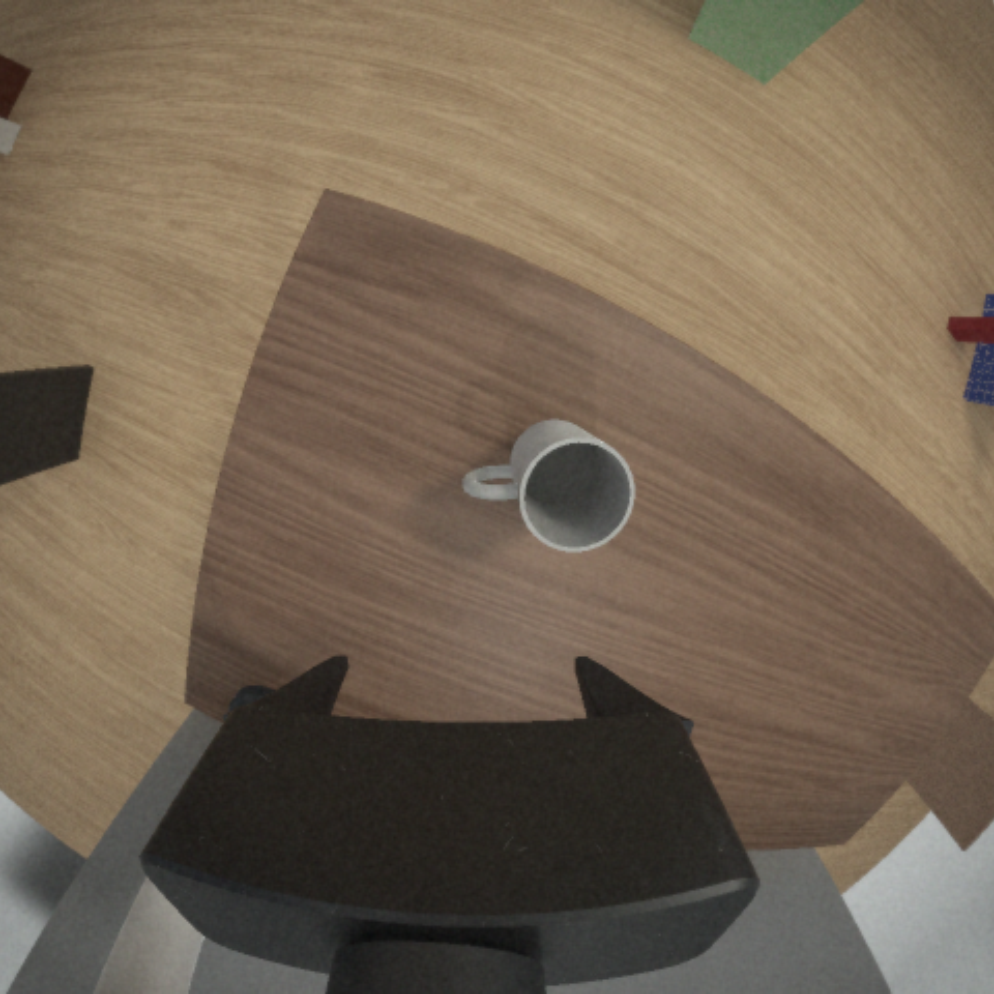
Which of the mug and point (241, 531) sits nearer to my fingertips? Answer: the mug
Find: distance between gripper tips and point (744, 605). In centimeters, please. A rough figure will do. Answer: ~37 cm
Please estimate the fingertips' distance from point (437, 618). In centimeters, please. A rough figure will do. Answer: ~24 cm
